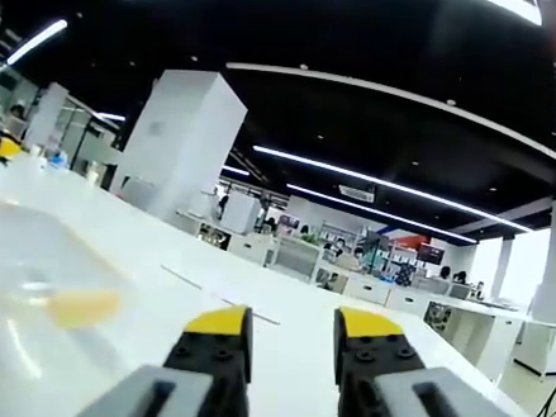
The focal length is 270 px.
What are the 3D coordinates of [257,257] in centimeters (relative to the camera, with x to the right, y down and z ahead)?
(-19.8, 48.0, 255.9)

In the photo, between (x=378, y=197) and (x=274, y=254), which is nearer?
(x=274, y=254)

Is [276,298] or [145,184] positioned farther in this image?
[145,184]

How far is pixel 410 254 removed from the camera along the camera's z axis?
4.559m

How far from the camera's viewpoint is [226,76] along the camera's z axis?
3377 millimetres

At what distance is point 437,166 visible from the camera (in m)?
3.563

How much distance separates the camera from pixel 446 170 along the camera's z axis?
3532mm

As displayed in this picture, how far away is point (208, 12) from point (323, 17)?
127.8 centimetres

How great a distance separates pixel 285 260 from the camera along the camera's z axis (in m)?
2.500

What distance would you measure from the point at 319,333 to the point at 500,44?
2.493 m

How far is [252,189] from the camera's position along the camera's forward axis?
516.7 centimetres

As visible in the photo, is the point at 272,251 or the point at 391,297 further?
the point at 272,251

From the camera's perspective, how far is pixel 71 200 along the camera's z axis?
72.1 cm

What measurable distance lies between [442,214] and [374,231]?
5.031ft

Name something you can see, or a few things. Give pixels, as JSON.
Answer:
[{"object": "clear plastic storage box", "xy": [38, 306]}, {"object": "yellow latch", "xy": [82, 307]}]

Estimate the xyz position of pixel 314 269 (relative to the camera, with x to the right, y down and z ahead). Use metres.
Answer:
(0.328, 0.554, 2.360)

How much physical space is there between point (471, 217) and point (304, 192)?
11.554 ft

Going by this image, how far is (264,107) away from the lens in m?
3.905
